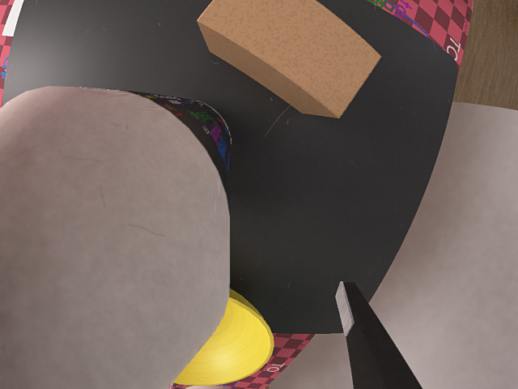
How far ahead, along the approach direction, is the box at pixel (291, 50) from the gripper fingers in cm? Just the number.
3.8
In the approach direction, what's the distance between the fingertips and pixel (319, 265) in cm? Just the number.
8.6
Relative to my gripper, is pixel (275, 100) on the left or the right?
right
